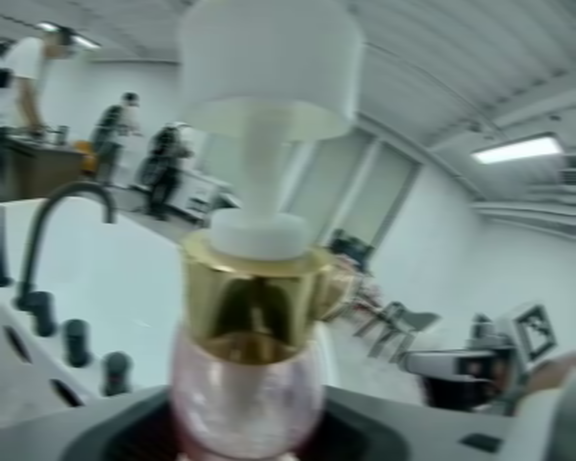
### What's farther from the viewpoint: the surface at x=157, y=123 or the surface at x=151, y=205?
the surface at x=157, y=123

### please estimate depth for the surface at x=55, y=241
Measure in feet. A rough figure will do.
2 ft, roughly.

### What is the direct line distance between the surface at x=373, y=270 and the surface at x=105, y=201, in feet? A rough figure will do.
The distance is about 13 ft.

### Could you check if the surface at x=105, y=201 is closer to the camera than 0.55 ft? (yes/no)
No

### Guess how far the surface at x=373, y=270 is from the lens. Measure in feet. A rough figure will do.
That's 12 ft.

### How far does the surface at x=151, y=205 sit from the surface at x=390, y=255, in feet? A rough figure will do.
Roughly 13 ft in a straight line.

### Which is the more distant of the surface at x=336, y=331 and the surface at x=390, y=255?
The surface at x=390, y=255 sits farther back.

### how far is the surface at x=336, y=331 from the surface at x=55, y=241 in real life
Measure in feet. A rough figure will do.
About 9 ft apart.

